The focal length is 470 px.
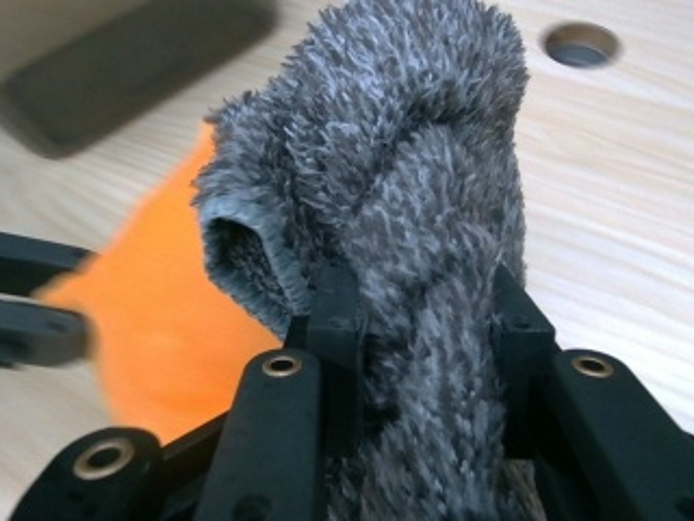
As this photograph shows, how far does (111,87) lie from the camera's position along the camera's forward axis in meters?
0.298

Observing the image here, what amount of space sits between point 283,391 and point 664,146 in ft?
0.904

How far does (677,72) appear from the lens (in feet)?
0.916

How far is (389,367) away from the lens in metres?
0.074

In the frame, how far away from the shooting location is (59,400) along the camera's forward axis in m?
0.223

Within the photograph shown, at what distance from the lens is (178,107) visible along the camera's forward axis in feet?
1.051

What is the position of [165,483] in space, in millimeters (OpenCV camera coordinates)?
(-24, 29, 63)

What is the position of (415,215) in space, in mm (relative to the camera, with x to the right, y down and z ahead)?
(12, -7, 78)

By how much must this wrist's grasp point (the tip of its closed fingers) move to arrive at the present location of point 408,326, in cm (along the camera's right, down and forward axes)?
(-0.5, 0.4, -3.8)

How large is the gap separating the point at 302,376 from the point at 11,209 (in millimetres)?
300

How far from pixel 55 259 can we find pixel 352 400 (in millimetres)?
123

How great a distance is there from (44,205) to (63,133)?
4.6cm

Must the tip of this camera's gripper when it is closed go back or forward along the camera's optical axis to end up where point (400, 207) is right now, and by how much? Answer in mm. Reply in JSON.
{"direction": "back", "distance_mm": 32}

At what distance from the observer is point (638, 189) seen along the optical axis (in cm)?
23.9

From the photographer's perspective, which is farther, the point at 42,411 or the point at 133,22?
the point at 133,22

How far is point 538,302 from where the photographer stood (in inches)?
8.47

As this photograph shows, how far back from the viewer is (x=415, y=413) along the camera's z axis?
69 mm

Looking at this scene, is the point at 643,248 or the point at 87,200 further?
the point at 87,200

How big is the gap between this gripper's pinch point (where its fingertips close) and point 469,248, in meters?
0.036

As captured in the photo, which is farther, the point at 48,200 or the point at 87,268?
the point at 48,200

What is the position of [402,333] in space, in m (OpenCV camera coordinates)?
(0.009, 0.011, 0.074)

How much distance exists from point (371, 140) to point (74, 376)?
21.0 cm

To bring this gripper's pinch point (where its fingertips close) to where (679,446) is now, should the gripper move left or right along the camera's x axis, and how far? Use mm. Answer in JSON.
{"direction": "right", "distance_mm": 23}

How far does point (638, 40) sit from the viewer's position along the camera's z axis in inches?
11.79

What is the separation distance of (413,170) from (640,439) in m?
0.052

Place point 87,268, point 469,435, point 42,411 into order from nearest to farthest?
point 469,435
point 87,268
point 42,411

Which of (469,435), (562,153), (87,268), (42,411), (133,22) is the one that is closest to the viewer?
(469,435)
